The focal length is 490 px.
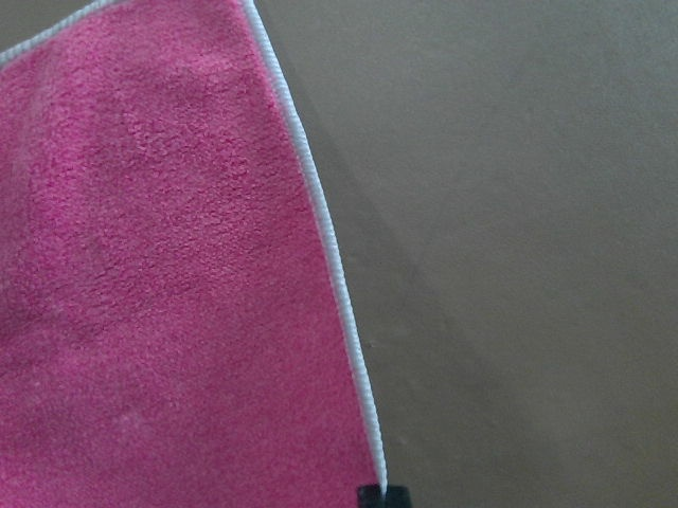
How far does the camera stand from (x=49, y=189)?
216mm

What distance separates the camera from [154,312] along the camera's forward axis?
0.686ft

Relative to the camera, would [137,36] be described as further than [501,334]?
Yes

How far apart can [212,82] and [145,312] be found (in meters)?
0.103

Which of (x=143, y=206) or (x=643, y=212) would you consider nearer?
(x=643, y=212)

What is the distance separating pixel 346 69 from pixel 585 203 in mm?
110

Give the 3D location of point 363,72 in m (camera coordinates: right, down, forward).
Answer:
(0.010, -0.075, 0.204)

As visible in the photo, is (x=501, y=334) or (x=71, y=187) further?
(x=71, y=187)

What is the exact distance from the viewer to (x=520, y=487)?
19.2 cm

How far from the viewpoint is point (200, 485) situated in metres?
0.205

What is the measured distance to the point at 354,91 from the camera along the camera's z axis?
0.204 metres

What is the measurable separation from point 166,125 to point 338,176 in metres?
0.078

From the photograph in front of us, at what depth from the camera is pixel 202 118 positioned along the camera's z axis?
0.210 m

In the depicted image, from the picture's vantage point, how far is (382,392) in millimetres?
200

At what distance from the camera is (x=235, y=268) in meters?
0.206

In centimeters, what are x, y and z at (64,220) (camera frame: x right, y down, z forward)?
(-12.1, -1.4, 21.5)

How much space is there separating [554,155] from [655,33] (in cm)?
6.0

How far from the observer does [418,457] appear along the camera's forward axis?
0.198m

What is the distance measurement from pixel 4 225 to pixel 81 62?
8.0cm

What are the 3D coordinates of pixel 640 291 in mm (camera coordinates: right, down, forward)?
(115, 15, 188)
